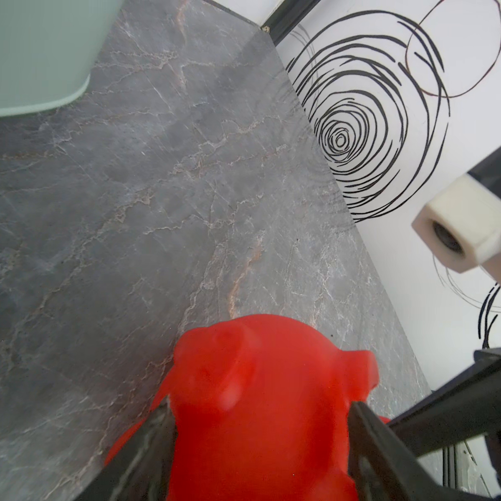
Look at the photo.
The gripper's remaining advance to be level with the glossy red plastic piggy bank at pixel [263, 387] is 0.010 m.
